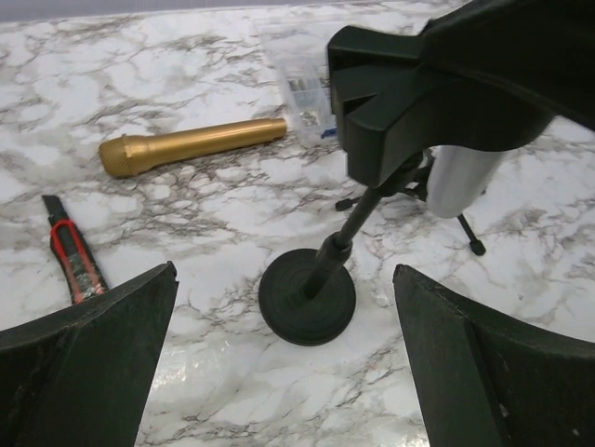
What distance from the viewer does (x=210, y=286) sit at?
1.322ft

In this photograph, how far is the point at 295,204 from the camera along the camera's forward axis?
46.6 centimetres

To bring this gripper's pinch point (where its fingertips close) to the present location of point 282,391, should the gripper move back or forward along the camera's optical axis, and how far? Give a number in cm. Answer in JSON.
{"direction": "forward", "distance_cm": 21.6}

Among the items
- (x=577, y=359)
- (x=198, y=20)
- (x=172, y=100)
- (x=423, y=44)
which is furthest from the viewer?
(x=198, y=20)

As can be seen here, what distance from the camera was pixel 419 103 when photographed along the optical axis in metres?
0.126

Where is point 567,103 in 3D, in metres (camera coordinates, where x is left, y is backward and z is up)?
(-0.082, -0.111, 0.038)

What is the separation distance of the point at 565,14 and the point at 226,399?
0.371m

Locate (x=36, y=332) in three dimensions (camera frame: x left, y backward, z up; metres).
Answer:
(0.059, -0.081, -0.024)

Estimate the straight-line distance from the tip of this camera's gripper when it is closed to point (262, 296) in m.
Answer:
0.256

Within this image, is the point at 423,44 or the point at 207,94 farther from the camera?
the point at 207,94

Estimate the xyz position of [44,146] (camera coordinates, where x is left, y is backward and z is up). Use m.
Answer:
(0.320, -0.451, 0.102)

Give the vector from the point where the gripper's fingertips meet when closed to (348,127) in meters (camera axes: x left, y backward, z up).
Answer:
(-0.024, 0.019, 0.055)

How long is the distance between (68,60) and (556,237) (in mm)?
740

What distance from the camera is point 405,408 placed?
37.5 cm

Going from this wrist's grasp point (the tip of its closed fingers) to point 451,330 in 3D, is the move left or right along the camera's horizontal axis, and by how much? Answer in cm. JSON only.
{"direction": "right", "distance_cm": 4.5}

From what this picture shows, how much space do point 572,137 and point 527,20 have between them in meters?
0.649

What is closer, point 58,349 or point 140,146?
point 58,349

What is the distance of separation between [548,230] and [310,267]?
1.165 feet

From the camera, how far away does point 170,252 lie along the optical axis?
414 mm

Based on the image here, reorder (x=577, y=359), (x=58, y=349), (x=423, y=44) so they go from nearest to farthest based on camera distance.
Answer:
(x=577, y=359) → (x=58, y=349) → (x=423, y=44)

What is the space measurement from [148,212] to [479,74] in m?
0.395

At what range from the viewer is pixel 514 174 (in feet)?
1.792

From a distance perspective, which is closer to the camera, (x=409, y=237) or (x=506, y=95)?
(x=506, y=95)

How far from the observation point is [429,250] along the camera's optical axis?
0.464m

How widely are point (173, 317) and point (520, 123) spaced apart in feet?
1.158

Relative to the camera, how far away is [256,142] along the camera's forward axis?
19.18 inches

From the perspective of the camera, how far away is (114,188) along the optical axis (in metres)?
0.439
